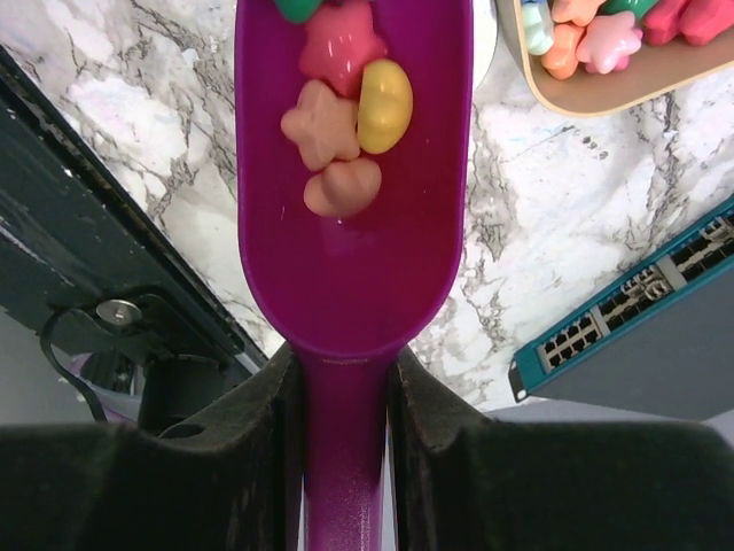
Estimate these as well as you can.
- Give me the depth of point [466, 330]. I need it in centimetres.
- 40.9 cm or so.
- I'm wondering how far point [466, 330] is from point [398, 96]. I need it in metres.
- approx 0.317 m
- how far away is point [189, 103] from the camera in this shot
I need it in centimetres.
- Roughly 21.8 cm.
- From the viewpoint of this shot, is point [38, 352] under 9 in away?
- No.
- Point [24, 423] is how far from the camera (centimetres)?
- That's 45.0 cm.
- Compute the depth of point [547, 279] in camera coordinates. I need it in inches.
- Depth: 14.2 in.
